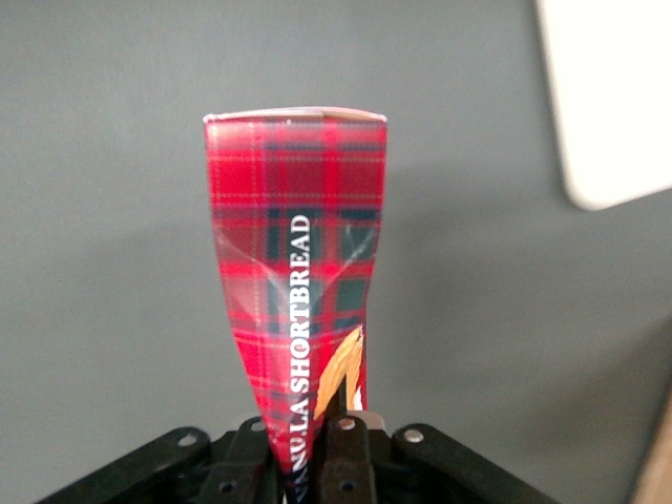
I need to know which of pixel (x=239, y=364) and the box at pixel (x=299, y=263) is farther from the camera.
pixel (x=239, y=364)
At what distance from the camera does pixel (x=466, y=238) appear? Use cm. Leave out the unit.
39.9
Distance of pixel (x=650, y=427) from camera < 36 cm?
no
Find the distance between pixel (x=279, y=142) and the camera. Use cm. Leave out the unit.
8.5
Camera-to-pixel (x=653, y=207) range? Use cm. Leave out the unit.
40.1
